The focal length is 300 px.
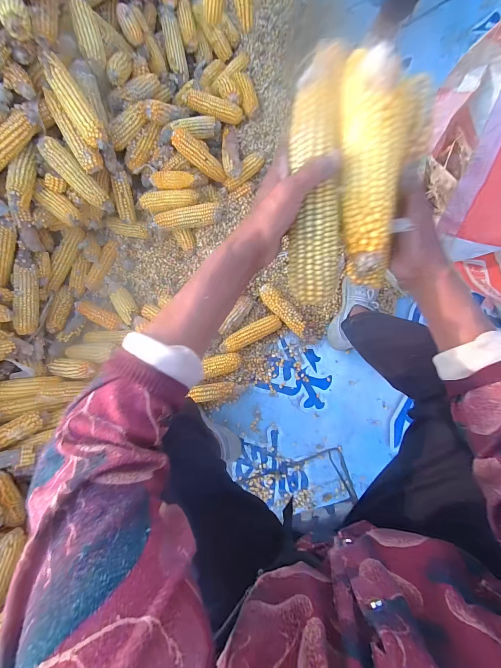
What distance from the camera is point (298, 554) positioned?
1.190 ft

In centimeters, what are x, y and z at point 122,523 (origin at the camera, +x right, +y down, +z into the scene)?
(-7.3, 10.8, 17.1)

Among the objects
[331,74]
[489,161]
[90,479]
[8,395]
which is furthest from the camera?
[8,395]

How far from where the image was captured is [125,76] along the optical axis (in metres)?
0.661

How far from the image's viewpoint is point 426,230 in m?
0.331

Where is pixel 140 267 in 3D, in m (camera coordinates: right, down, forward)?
(-0.306, -0.185, 0.830)

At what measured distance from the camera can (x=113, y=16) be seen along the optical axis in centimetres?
70.8

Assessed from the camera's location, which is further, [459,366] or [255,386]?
[255,386]

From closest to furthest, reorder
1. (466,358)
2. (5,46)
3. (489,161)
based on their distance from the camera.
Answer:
(466,358) → (489,161) → (5,46)

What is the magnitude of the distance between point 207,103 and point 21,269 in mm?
596

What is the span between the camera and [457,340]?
332 mm

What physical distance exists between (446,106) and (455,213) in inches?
11.15

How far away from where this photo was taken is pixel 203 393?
71.2 centimetres

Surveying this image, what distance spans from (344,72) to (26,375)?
0.858 metres

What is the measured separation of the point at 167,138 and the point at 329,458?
33.73 inches

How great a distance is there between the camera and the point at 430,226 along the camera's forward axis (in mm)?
334

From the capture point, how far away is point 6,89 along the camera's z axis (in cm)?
58.2

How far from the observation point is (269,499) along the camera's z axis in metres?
0.713

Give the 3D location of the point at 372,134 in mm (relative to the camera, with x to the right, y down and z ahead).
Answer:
(101, -166, 249)

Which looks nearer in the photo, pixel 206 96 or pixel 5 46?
pixel 5 46

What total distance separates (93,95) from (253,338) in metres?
0.614

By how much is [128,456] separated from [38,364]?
2.333ft
